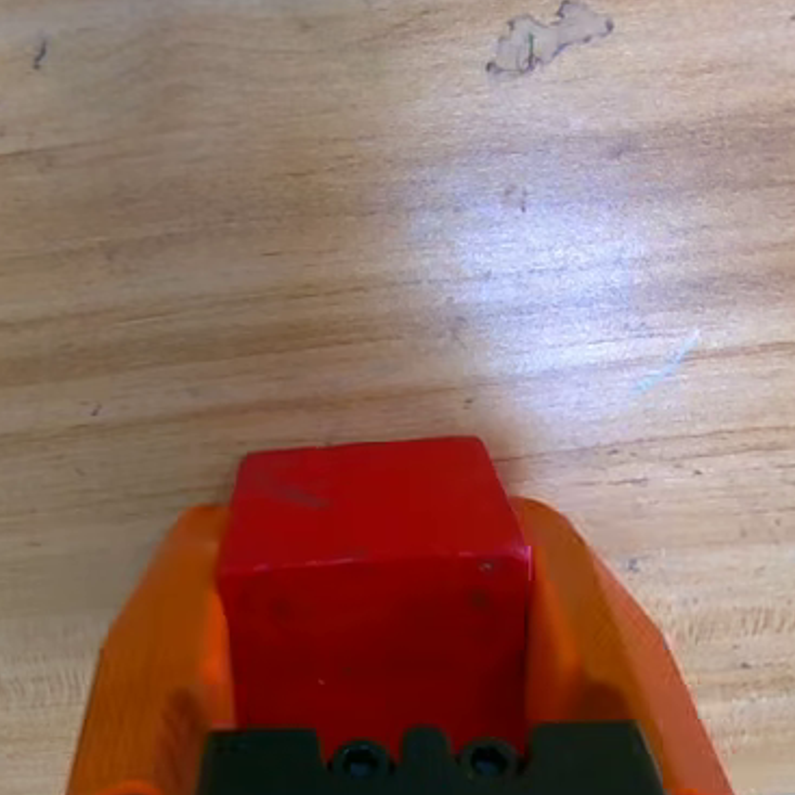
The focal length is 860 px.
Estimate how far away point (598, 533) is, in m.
0.150
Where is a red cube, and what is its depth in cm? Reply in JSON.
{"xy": [371, 585], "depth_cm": 10.9}
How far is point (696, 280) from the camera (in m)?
0.132
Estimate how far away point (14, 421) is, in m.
0.143
